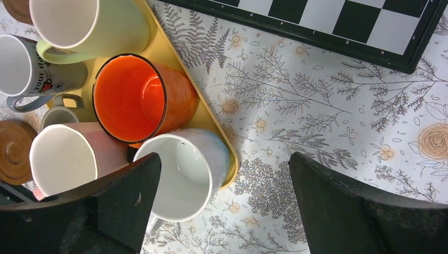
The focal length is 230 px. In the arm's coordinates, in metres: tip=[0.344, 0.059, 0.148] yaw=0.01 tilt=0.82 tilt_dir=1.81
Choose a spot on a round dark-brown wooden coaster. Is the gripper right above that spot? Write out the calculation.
Round dark-brown wooden coaster: at (17, 133)
Going straight down, the gripper lands at: (253, 134)
Gap right in the picture ~ -0.384 m
Gap up in the picture ~ -0.003 m
Picture right, in the arm's axes = (cos(yaw), sin(yaw)) = (cos(0.01), sin(0.01)) = (1.000, 0.010)
Picture up, in the arm's axes = (-sin(yaw), cos(yaw)) = (-0.010, 1.000)
Move = gap right * picture right + gap up * picture up = -0.384 * (1.000, 0.010) + (-0.003) * (-0.010, 1.000) = (-0.384, -0.007) m
New position = tip + move = (0.344, 0.059) + (-0.384, -0.007) = (-0.040, 0.052) m
Distance to move = sqrt((-0.384)**2 + (-0.007)**2) = 0.384 m
Lined up (within 0.02 m)? 0.384 >= 0.02, so no
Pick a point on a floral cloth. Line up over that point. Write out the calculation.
Floral cloth: at (304, 100)
Going straight down, the gripper lands at: (253, 134)
Gap right in the picture ~ 0.059 m
Gap up in the picture ~ 0.042 m
Picture right, in the arm's axes = (cos(yaw), sin(yaw)) = (cos(0.01), sin(0.01)) = (1.000, 0.010)
Picture up, in the arm's axes = (-sin(yaw), cos(yaw)) = (-0.010, 1.000)
Move = gap right * picture right + gap up * picture up = 0.059 * (1.000, 0.010) + 0.042 * (-0.010, 1.000) = (0.059, 0.043) m
New position = tip + move = (0.344, 0.059) + (0.059, 0.043) = (0.403, 0.102) m
Distance to move = sqrt(0.059**2 + 0.043**2) = 0.073 m
Lined up before the move (within 0.02 m)? 0.073 >= 0.02, so no
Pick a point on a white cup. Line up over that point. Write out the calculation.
White cup: at (179, 194)
Going straight down, the gripper lands at: (253, 134)
Gap right in the picture ~ -0.078 m
Gap up in the picture ~ -0.064 m
Picture right, in the arm's axes = (cos(yaw), sin(yaw)) = (cos(0.01), sin(0.01)) = (1.000, 0.010)
Picture up, in the arm's axes = (-sin(yaw), cos(yaw)) = (-0.010, 1.000)
Move = gap right * picture right + gap up * picture up = -0.078 * (1.000, 0.010) + (-0.064) * (-0.010, 1.000) = (-0.077, -0.065) m
New position = tip + move = (0.344, 0.059) + (-0.077, -0.065) = (0.267, -0.006) m
Distance to move = sqrt((-0.077)**2 + (-0.065)**2) = 0.101 m
Lined up before the move (within 0.02 m)? 0.101 >= 0.02, so no
